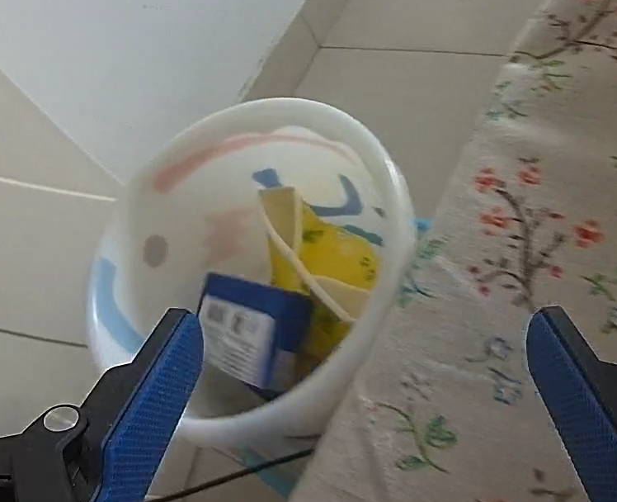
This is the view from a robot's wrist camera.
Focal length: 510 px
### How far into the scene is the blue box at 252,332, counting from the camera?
About 29.0 centimetres.

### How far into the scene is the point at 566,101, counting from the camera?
About 19.0 centimetres.

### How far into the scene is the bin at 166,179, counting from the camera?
About 30.9 centimetres.

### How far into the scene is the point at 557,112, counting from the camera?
About 19.0 centimetres.

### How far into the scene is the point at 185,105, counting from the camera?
About 59.0 centimetres.

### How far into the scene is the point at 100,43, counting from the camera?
About 46.7 centimetres.

